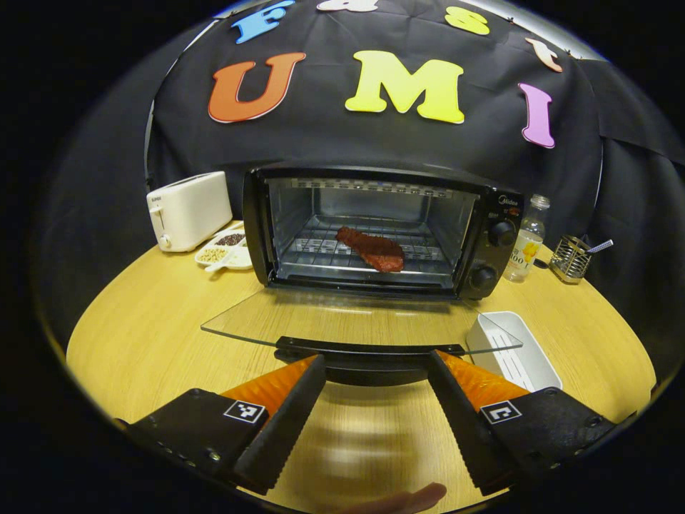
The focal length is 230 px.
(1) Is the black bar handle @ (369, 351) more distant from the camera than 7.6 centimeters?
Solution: Yes.
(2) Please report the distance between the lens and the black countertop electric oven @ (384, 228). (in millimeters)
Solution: Approx. 441 millimeters.
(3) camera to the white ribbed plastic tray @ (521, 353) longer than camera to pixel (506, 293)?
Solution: No.
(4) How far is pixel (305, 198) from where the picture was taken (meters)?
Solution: Approx. 0.413 meters.
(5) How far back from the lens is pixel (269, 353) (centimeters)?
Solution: Approx. 23.7 centimeters.
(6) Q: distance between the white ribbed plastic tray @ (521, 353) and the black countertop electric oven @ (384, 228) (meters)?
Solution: Approx. 0.346 meters.
